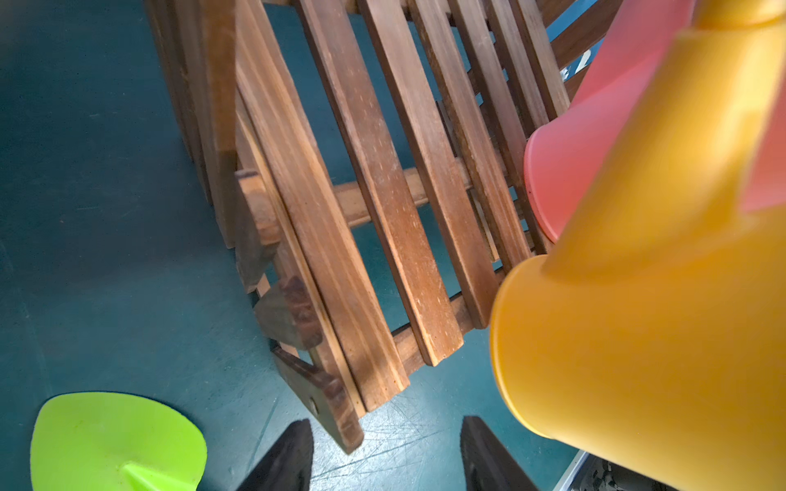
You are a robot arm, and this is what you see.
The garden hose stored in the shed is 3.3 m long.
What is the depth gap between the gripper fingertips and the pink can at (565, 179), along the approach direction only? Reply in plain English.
The pink can at (565, 179) lies ahead of the gripper tips, along the gripper axis, by 115 millimeters.
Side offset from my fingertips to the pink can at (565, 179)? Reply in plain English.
The horizontal offset in the image from the tool tip to the pink can at (565, 179) is 112 millimeters right.
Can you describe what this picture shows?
A gripper's dark fingertips are at the bottom edge, in front of a slatted brown rack, with yellow and pink plastic watering cans on the right and a bright green object at the lower left, above a dark teal surface.
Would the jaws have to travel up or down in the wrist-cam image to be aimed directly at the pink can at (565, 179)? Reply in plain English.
In the wrist camera image, pointing straight at the pink can at (565, 179) requires the gripper to move up.
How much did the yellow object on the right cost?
The photo can't show what it cost.
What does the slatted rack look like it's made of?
It looks like it's made of wood.
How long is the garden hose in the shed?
3.3 m
